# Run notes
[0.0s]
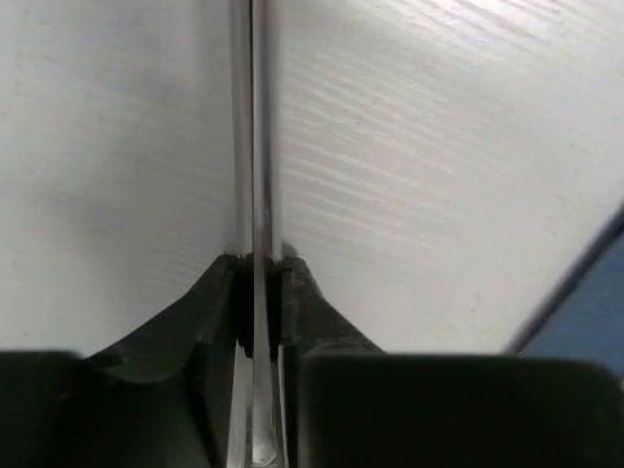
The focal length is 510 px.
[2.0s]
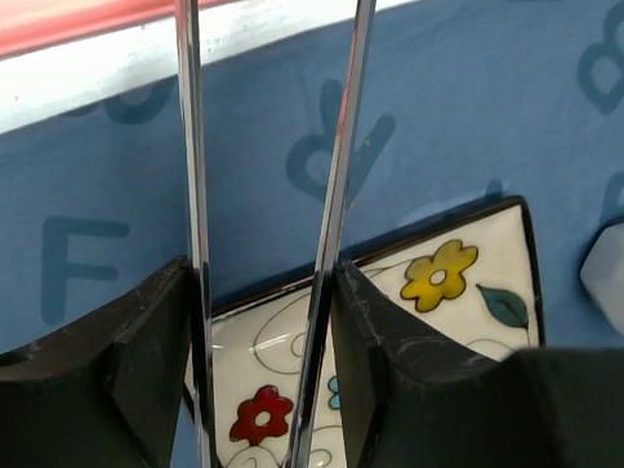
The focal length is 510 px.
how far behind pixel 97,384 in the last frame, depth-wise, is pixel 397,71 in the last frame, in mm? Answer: around 179 mm
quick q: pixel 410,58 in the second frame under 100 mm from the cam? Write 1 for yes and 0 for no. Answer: 0
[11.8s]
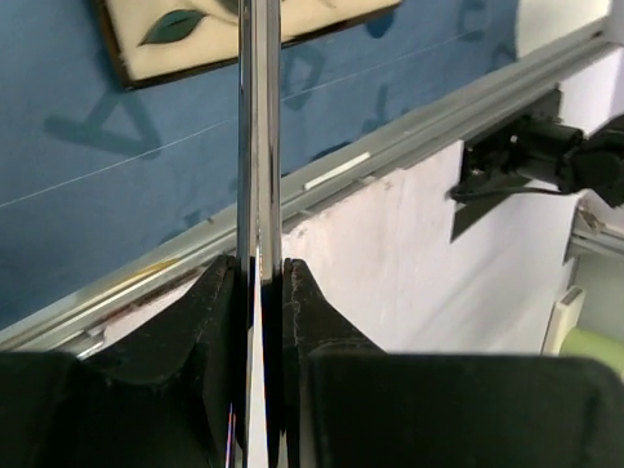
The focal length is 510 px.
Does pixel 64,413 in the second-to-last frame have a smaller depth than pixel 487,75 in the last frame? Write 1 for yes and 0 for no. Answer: 1
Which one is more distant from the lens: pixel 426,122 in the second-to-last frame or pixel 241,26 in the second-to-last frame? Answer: pixel 426,122 in the second-to-last frame
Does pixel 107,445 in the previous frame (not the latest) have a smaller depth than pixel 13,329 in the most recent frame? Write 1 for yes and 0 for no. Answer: 1
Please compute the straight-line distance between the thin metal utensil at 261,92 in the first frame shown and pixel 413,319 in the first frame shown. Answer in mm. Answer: around 86 mm
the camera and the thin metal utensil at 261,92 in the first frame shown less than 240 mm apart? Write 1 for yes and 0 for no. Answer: 1
